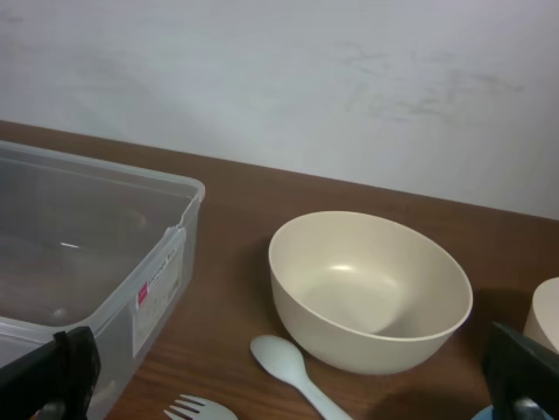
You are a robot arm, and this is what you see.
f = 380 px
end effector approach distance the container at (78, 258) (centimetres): 24.5
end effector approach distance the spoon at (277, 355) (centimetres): 14.7
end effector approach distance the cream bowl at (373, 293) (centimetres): 23.8
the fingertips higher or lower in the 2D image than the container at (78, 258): lower
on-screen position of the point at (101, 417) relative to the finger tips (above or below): below
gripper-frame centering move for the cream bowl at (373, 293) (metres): right by 0.091, then down by 0.163
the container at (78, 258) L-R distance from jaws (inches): left by 7.9
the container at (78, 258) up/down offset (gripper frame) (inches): down by 5.0
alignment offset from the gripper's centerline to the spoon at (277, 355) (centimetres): left by 0.3, then down by 15.4
